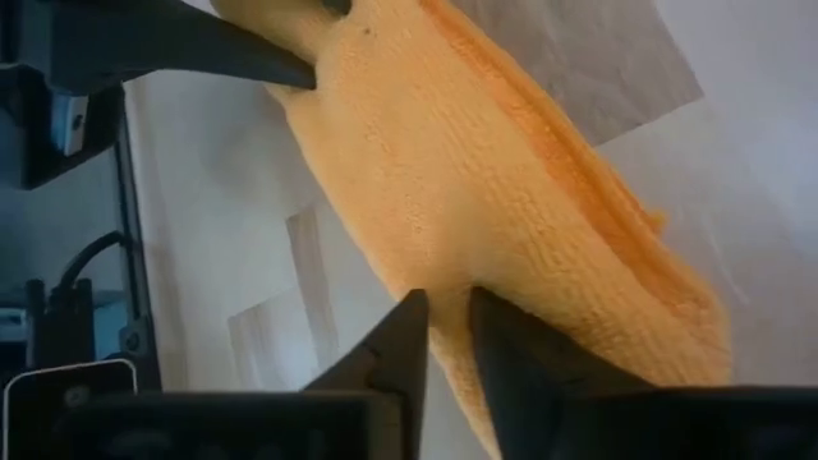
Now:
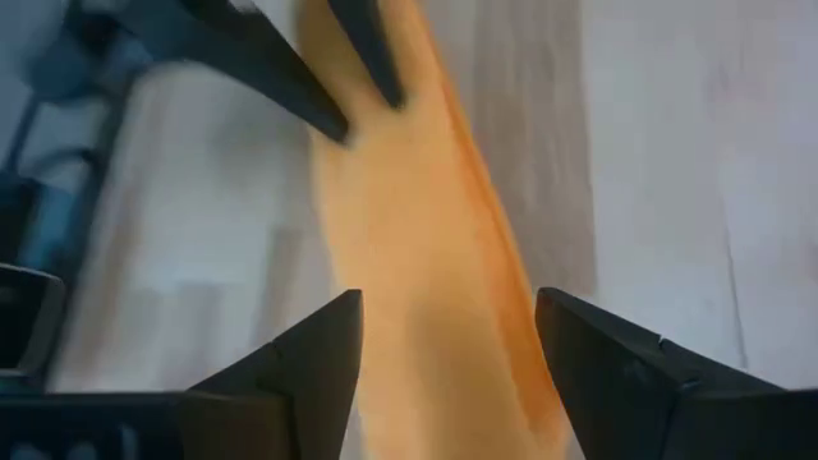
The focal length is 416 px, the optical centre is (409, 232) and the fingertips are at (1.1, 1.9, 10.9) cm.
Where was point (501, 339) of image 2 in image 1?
[586, 221]
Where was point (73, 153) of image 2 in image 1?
[106, 242]
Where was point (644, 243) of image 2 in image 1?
out of view
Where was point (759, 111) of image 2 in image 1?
out of view
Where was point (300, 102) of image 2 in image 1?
[249, 62]
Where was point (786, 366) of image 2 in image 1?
out of view
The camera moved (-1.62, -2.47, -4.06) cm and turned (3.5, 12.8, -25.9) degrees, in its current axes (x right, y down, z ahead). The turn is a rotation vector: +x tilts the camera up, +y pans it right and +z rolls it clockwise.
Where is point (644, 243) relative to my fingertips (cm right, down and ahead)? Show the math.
Same point in image 1: out of view, so can't triangulate
Depth ≈ 15.8 cm
Right of the camera = (x - centre x) * depth / focal length = (644 - 409) * 15.8 / 416 = 8.9 cm
Down from the camera = (y - centre y) * depth / focal length = (243 - 232) * 15.8 / 416 = 0.4 cm
From the fingertips = (right, down, depth) - fingertips = (8.9, 0.4, 15.8) - (1.1, 1.9, 10.9) = (7.8, -1.5, 4.9) cm
Between the fingers? no
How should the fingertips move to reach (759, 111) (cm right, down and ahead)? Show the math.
Same point in image 1: out of view, so can't triangulate
Depth ≈ 16.3 cm
Right of the camera ≈ 13.9 cm
Down from the camera ≈ -4.8 cm
From the fingertips = (right, down, depth) - fingertips = (13.9, -4.8, 16.3) - (1.1, 1.9, 10.9) = (12.8, -6.7, 5.4) cm
Between the fingers? no
